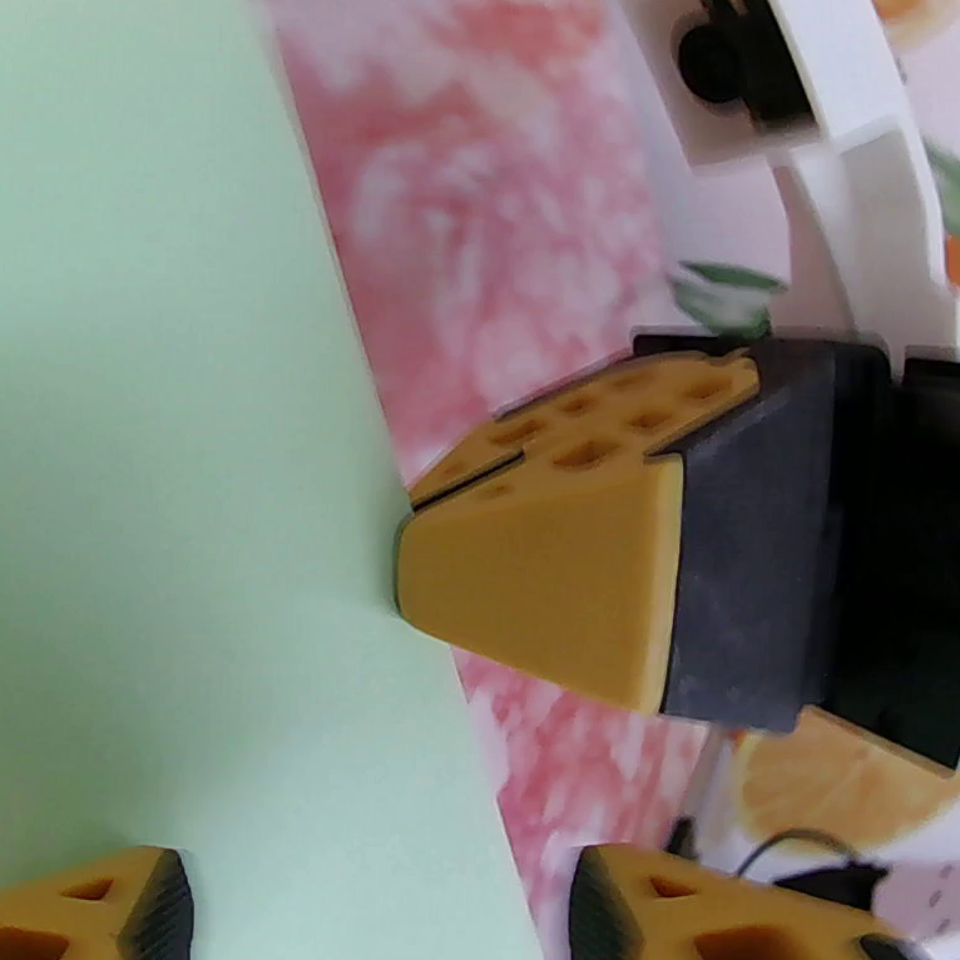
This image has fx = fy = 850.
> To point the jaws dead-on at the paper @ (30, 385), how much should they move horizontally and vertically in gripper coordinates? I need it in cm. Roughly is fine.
left: 3 centimeters / up: 5 centimeters
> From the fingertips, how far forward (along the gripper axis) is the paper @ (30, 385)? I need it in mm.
21 millimeters
